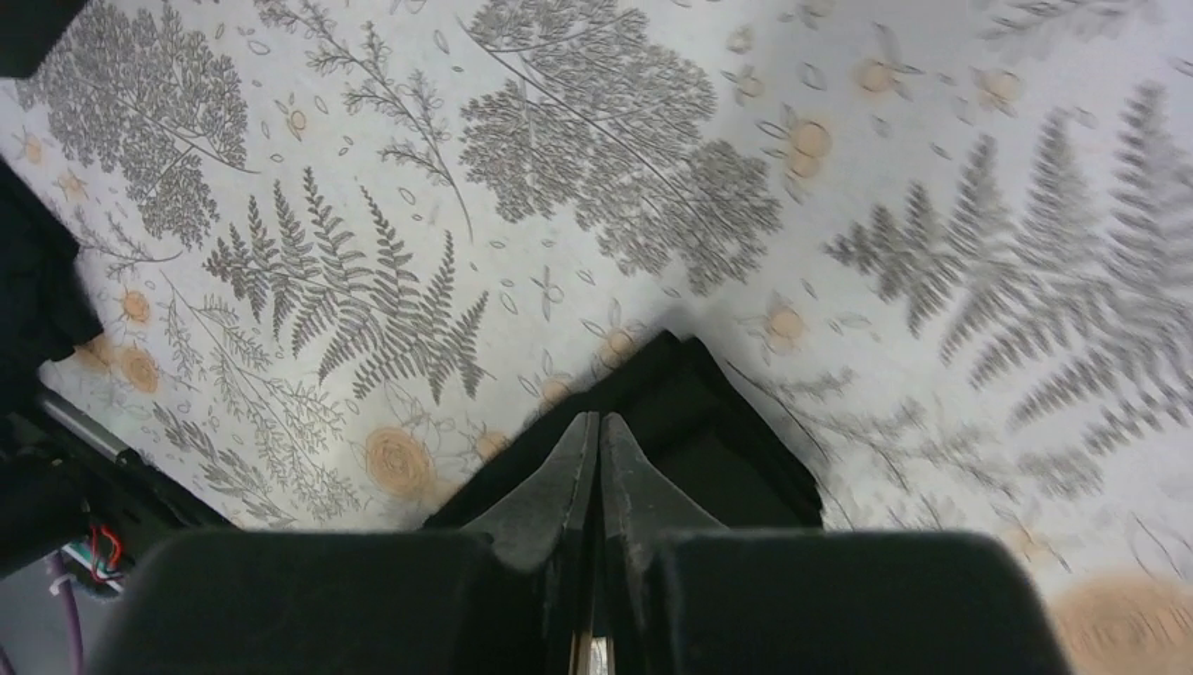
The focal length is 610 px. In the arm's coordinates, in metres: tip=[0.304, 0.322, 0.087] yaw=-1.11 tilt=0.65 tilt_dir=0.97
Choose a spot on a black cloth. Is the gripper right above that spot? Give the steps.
Black cloth: at (47, 315)
Going straight down, the gripper lands at: (679, 328)
Offset right in the image ≈ -0.350 m
Offset up in the image ≈ -0.023 m (as if seen from straight overhead; perspective puts the point's pixel above the landing spot)
Image right, in the arm's axes = (cos(yaw), sin(yaw)) = (cos(-1.11), sin(-1.11)) = (0.445, -0.896)
Image up, in the arm's axes = (-sin(yaw), cos(yaw)) = (0.896, 0.445)
Move = offset right × image right + offset up × image up = -0.350 × (0.445, -0.896) + (-0.023) × (0.896, 0.445) = (-0.176, 0.303) m
Target = tip + move = (0.304, 0.322) + (-0.176, 0.303) = (0.128, 0.625) m
Distance to move = √((-0.176)² + 0.303²) = 0.350 m
Lined up (within 0.02 m)? 0.350 ≥ 0.02, so no
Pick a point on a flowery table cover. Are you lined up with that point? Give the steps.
Flowery table cover: at (404, 197)
Going straight down, the gripper lands at: (679, 328)
Offset right in the image ≈ -0.114 m
Offset up in the image ≈ 0.044 m
Image right, in the arm's axes = (cos(yaw), sin(yaw)) = (cos(-1.11), sin(-1.11)) = (0.445, -0.896)
Image up, in the arm's axes = (-sin(yaw), cos(yaw)) = (0.896, 0.445)
Move = offset right × image right + offset up × image up = -0.114 × (0.445, -0.896) + 0.044 × (0.896, 0.445) = (-0.011, 0.122) m
Target = tip + move = (0.304, 0.322) + (-0.011, 0.122) = (0.293, 0.444) m
Distance to move = √((-0.011)² + 0.122²) = 0.122 m
Lined up (within 0.02 m)? 0.122 ≥ 0.02, so no
